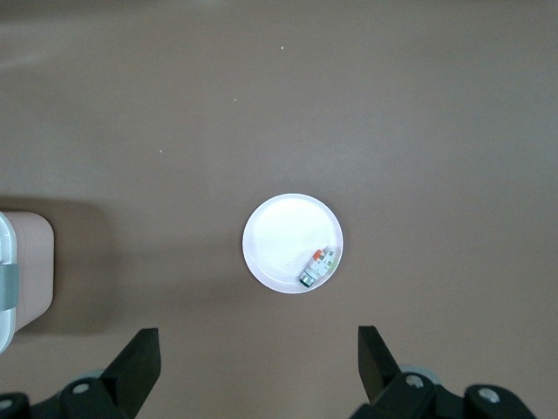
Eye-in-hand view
Question: Please report the distance between the lens and the point at (215, 34). In millimeters, please.
Answer: 616 mm

Question: how far away is the point at (345, 230) from the point at (345, 30)
In millimeters, please.
Answer: 371 mm

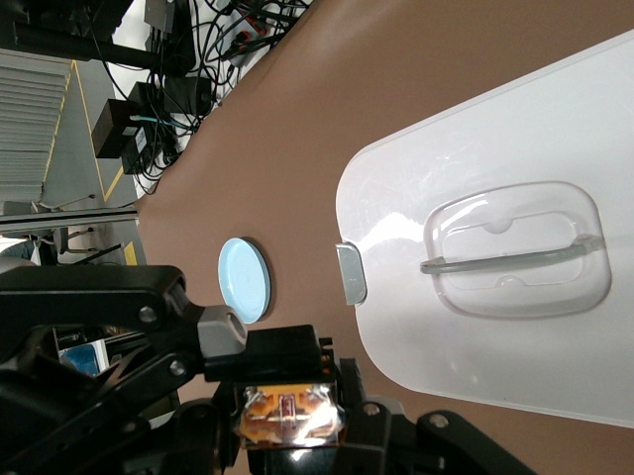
Question: Please report the distance between the lens and the point at (620, 287). In millimeters, please.
Answer: 236 mm

Question: how far away is the point at (173, 332) from the point at (620, 287)
In millimeters, please.
Answer: 259 mm

